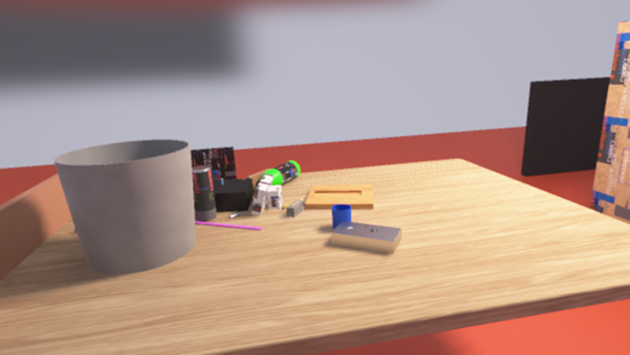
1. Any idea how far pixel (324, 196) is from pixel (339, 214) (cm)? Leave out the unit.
20
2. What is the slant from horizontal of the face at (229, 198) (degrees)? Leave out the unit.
90
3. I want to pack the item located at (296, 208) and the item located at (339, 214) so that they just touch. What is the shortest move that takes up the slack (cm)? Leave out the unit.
11
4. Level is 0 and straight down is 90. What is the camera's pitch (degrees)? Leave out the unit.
16
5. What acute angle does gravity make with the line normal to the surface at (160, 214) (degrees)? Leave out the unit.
86
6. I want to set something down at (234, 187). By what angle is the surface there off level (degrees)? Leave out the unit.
1
